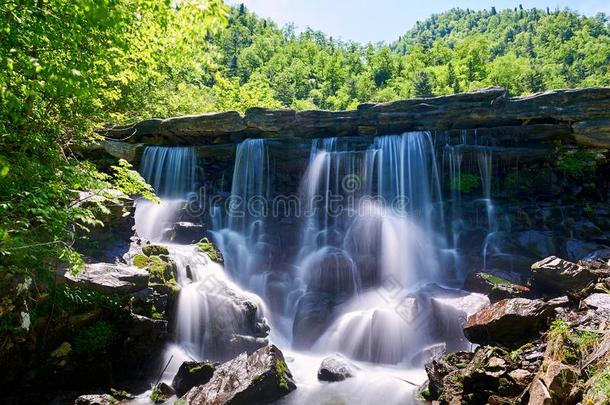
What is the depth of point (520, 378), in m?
6.258
